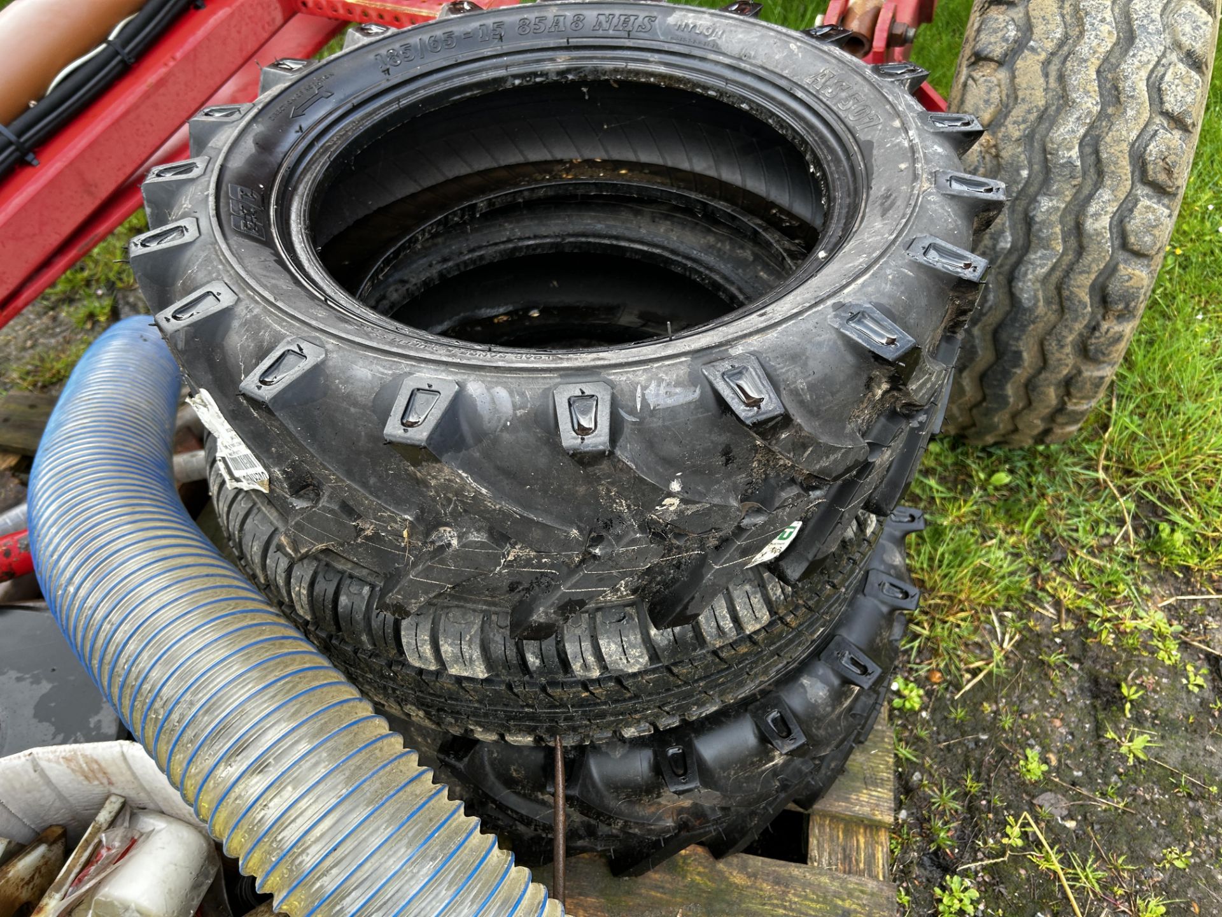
Question: will need to grip the metal rod stake, how wide is it
[millimeters] No need to be exact.
Answer: 11

Question: Kindly provide the distance between the metal rod stake at x=559, y=826 and the white tyre label sticker at x=230, y=447. [millimeters] No need to be exact.
Answer: 442

